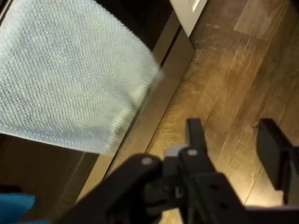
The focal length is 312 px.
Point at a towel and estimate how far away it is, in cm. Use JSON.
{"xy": [59, 64], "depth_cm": 47.1}
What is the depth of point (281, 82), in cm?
111.2
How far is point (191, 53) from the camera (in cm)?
116.1
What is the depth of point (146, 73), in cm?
83.3
